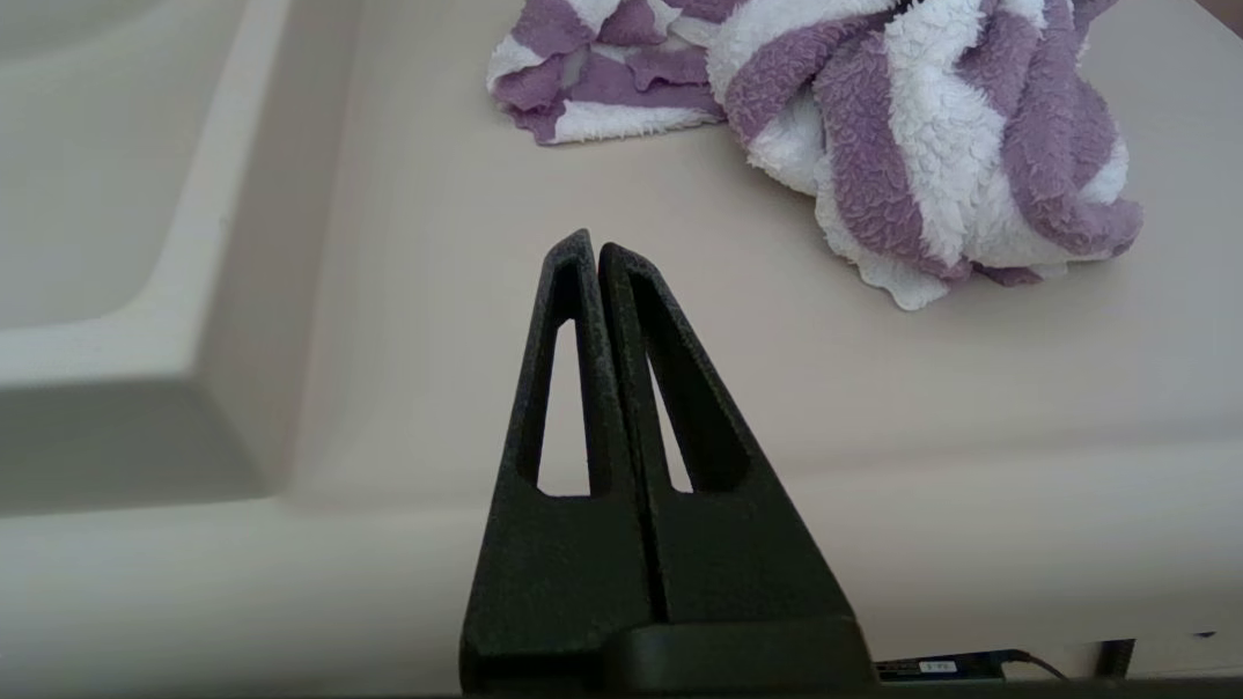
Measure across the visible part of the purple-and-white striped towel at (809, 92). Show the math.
Physical span ≈ 18.8 cm
Opposite edges: (497, 99), (1092, 87)
Span in the image = √((1092 − 497)² + (99 − 87)²) = 595 px
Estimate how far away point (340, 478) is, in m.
0.201
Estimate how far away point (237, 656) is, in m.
0.177
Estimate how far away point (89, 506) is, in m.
0.188
